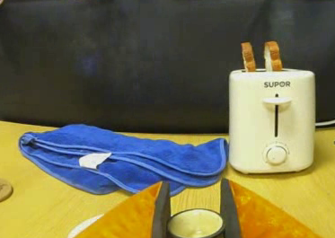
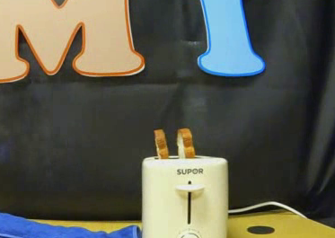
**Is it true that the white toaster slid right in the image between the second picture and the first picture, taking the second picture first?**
Yes

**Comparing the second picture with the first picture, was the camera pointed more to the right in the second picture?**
Yes

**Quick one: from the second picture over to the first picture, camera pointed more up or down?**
Down

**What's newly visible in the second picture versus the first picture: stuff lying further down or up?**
Up

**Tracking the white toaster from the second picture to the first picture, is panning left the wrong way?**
Yes

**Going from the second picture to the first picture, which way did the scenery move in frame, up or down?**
Up

